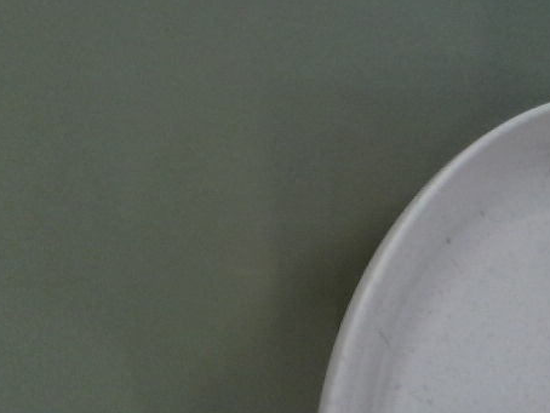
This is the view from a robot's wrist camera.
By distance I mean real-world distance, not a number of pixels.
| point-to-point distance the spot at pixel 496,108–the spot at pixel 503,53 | 2 centimetres. |
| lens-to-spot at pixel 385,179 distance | 21 centimetres. |
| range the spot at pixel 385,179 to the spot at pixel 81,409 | 13 centimetres. |
